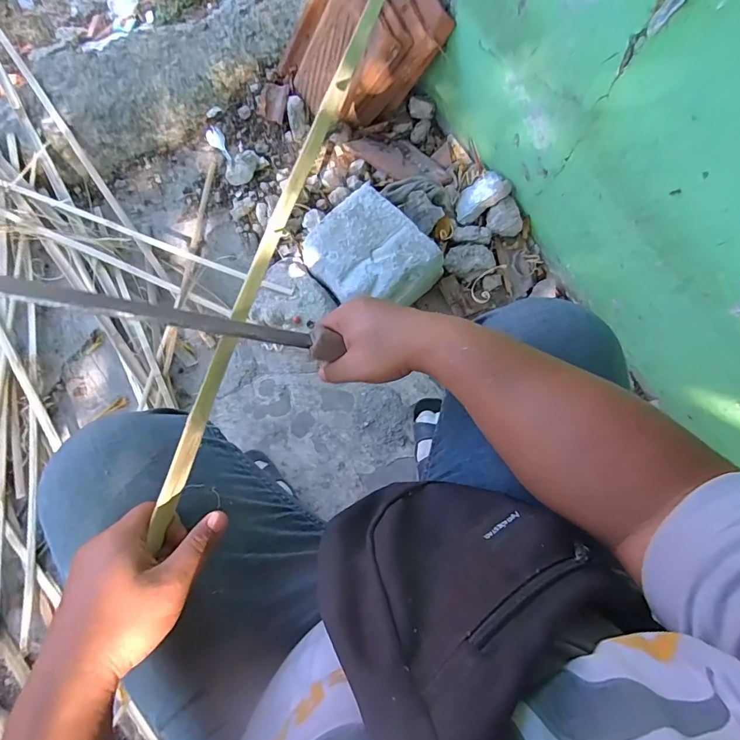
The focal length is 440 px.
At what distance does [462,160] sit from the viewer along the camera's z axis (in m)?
0.904

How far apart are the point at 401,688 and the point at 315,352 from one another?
0.838ft

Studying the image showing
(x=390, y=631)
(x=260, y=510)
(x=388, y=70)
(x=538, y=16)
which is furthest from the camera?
(x=388, y=70)

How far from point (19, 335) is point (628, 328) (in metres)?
1.097

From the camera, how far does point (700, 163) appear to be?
0.517 m

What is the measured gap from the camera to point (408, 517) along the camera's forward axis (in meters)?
0.327

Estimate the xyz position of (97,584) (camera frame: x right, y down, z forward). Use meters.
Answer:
(-0.179, 0.141, 0.288)

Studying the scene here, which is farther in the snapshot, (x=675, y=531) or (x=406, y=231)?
(x=406, y=231)

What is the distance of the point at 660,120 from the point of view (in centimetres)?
53.7

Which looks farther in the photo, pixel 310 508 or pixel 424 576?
pixel 310 508

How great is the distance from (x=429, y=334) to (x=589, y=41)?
19.85 inches

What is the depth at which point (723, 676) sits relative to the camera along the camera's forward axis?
0.189 meters

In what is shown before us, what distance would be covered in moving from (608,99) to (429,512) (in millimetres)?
592

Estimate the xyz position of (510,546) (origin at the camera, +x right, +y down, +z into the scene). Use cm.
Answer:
(9.6, 12.0, 30.0)

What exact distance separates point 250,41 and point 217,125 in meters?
0.196

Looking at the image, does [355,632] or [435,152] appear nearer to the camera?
[355,632]

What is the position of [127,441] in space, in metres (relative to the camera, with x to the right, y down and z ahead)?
(-0.212, 0.062, 0.382)

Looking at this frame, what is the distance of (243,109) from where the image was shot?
0.970m

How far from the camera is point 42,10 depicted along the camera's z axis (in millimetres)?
1610

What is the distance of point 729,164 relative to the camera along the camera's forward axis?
0.491 meters

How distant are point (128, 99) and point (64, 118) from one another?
13.3 cm

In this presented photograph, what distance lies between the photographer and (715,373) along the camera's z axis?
0.634 metres

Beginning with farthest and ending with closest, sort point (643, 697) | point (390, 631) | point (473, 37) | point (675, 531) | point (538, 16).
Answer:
point (473, 37), point (538, 16), point (675, 531), point (390, 631), point (643, 697)
